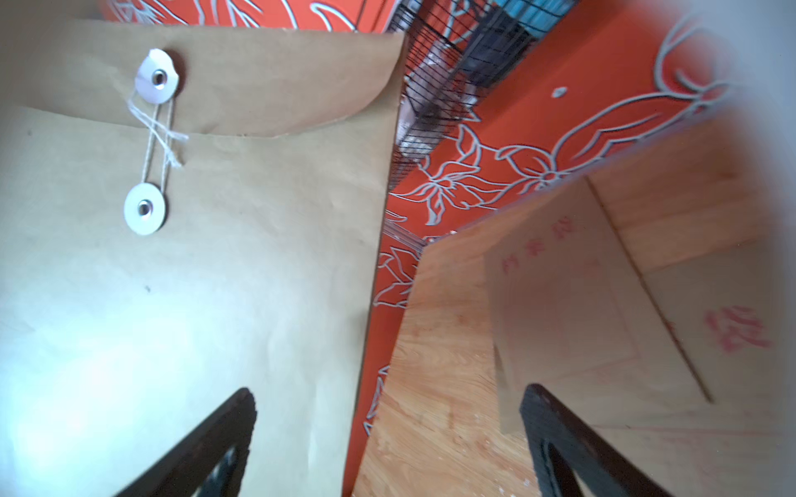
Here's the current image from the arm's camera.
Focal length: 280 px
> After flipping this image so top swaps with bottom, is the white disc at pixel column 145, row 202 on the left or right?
left
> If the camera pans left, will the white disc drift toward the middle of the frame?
yes
